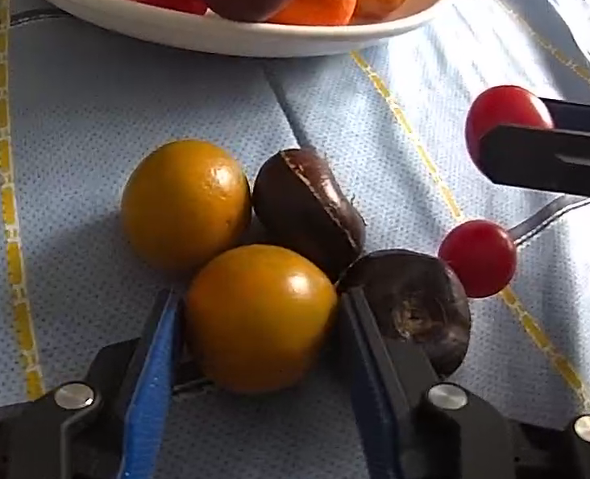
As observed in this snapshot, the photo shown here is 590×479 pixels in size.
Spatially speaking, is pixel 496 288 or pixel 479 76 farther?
pixel 479 76

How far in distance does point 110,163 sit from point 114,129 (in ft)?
0.051

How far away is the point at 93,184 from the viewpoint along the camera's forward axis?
151 mm

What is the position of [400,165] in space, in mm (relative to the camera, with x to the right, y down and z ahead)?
(42, -28, 190)

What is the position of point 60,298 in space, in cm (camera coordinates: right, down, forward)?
(-6.7, 1.8, 13.1)

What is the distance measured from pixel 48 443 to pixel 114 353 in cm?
3.1

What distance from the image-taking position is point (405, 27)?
181mm

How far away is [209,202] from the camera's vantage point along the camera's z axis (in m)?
0.121

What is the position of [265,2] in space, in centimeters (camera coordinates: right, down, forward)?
(-0.9, -7.6, 14.7)

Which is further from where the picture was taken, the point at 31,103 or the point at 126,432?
the point at 31,103

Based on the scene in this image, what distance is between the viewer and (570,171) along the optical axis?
119 millimetres

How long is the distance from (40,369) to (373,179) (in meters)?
0.130

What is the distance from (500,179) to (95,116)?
0.451ft

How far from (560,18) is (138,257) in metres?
0.312

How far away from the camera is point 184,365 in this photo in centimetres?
13.2

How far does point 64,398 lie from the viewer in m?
0.074

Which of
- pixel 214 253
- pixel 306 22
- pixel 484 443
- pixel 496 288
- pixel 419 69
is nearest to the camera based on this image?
pixel 484 443

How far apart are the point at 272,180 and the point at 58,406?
82 millimetres

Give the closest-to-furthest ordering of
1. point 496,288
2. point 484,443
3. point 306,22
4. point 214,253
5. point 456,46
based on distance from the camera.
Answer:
point 484,443
point 214,253
point 496,288
point 306,22
point 456,46

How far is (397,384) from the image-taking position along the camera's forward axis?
0.286 feet

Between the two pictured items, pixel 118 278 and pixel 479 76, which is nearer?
pixel 118 278

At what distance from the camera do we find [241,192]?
129mm

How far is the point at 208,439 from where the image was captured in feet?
0.403
